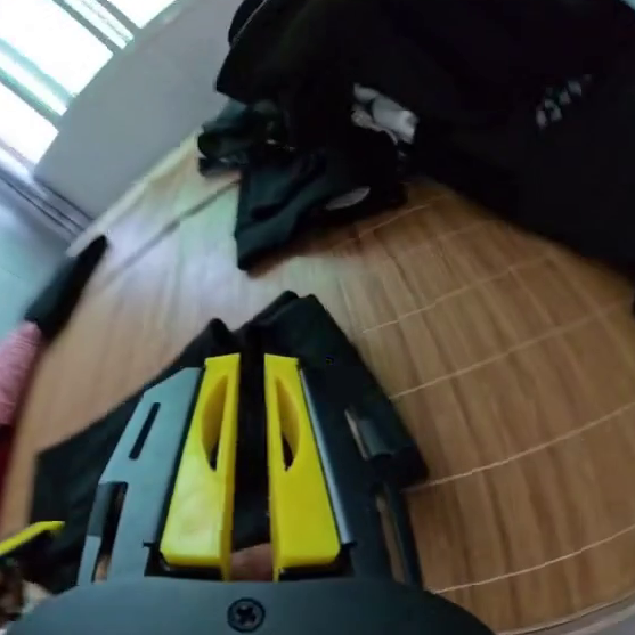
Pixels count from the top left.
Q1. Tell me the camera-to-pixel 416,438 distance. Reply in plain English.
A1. The depth is 0.257m.

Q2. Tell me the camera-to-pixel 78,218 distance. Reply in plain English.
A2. The depth is 2.361m.

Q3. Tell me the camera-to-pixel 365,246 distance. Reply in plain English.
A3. The depth is 0.432m.

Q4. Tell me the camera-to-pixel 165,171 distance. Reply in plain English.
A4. The depth is 1.405m.

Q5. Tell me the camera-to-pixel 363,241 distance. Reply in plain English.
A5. The depth is 0.442m.

